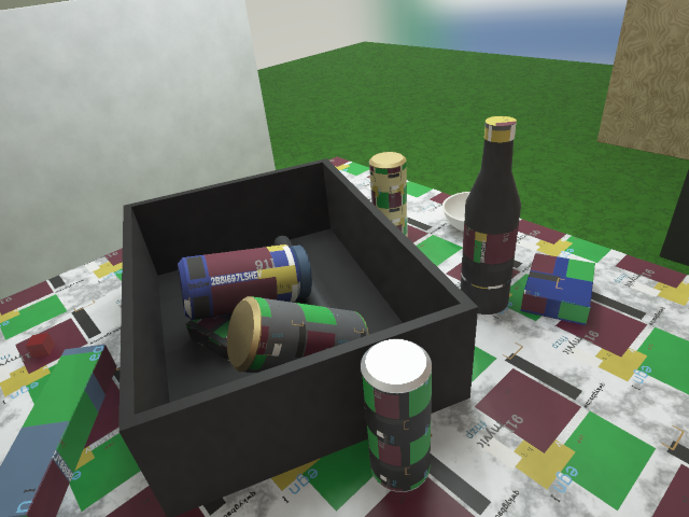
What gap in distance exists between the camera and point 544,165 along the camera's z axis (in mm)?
2697

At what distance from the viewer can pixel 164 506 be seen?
0.396 m

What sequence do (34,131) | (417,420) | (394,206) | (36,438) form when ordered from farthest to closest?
1. (34,131)
2. (394,206)
3. (36,438)
4. (417,420)

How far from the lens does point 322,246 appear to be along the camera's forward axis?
29.25 inches

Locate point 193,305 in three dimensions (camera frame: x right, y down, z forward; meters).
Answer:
(-0.166, 0.052, 0.522)

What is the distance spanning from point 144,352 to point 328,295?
253 millimetres

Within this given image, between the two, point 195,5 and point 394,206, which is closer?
point 394,206

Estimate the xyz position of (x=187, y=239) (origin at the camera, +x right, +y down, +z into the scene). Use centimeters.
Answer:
(-23.2, -2.8, 70.4)

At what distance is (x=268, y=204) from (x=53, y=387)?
0.367 meters

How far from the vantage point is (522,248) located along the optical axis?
0.695 meters

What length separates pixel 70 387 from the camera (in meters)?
0.491

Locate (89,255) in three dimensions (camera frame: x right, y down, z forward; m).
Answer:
(-0.564, -0.006, 1.051)

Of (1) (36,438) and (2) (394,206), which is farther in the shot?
(2) (394,206)

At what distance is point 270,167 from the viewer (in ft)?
4.240

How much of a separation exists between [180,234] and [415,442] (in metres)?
0.475

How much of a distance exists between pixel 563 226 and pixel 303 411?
2.041 meters

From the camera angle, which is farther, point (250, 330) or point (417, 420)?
point (250, 330)

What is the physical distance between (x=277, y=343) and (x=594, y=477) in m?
0.293

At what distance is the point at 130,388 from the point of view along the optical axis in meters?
0.372

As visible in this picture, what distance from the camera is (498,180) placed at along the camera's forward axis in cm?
49.7

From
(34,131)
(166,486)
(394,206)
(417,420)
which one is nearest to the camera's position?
(417,420)

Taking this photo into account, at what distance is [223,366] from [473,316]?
11.49 inches

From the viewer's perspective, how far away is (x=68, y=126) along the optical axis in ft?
3.057
